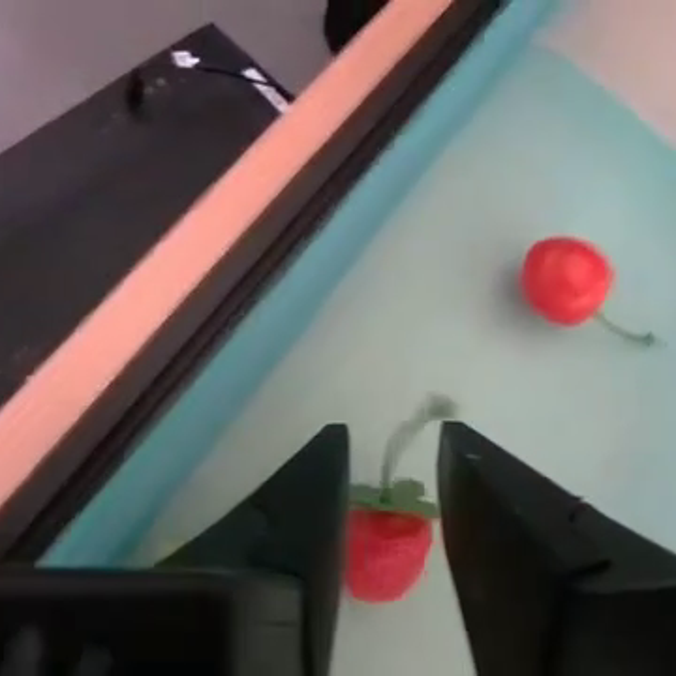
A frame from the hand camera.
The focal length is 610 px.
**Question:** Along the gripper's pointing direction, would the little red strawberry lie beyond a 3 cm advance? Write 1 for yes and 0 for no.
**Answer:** 0

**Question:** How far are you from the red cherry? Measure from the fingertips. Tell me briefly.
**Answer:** Approximately 8.8 cm.

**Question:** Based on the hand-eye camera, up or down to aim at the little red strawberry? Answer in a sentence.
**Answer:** Move down in the image.

